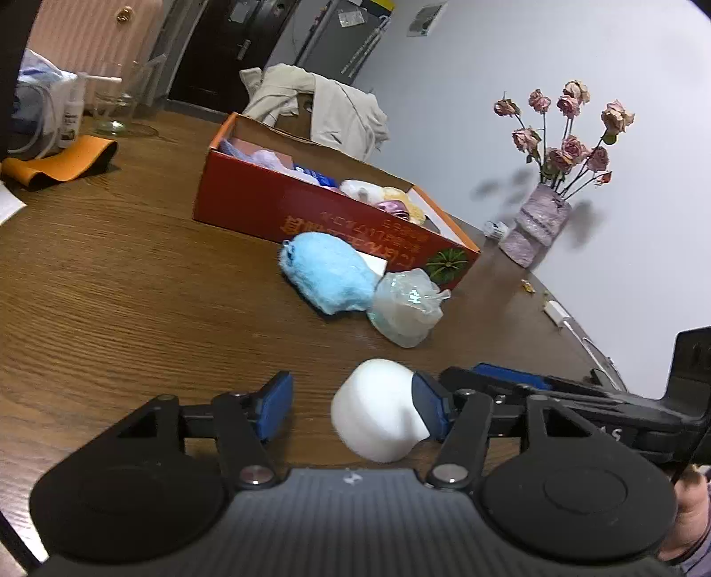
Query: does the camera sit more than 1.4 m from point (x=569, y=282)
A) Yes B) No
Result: B
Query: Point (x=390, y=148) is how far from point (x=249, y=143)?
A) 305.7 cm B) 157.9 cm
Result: B
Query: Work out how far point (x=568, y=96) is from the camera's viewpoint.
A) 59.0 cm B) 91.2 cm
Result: A
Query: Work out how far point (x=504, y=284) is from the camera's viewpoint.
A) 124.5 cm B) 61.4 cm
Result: B
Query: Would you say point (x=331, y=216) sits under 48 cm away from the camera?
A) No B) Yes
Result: B
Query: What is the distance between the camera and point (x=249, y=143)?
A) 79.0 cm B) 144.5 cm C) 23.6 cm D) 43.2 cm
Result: D
